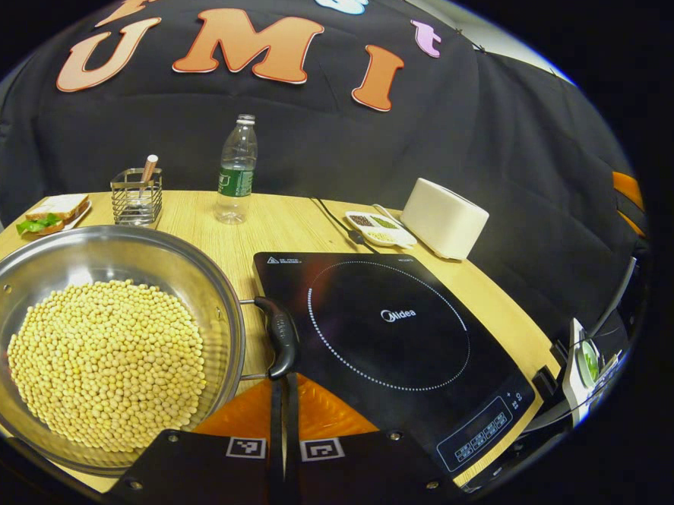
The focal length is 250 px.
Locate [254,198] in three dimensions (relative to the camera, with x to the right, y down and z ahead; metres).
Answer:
(-0.204, -0.159, 0.580)

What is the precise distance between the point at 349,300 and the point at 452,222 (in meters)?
0.400

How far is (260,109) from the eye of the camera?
20.96 inches

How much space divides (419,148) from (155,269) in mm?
906

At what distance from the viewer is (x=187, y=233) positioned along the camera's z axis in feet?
1.158

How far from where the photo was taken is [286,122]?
1.925 ft

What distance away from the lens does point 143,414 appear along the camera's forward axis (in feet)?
0.321

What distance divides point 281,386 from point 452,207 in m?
0.541

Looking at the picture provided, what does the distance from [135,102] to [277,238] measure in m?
0.582

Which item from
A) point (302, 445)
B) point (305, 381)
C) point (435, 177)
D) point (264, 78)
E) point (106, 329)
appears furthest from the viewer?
point (435, 177)

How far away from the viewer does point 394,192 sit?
0.892 m

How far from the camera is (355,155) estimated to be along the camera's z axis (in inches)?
29.01

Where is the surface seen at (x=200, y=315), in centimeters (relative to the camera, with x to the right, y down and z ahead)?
(-12.8, 6.9, 19.8)

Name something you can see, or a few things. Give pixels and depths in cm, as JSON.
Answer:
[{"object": "induction cooktop", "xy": [389, 341], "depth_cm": 21.2}, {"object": "table", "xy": [283, 227], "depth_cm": 47.7}]

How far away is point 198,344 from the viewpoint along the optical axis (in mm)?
179

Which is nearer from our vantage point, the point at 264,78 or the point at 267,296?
the point at 267,296

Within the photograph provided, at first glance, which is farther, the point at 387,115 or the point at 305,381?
the point at 387,115

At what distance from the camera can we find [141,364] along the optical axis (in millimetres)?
135
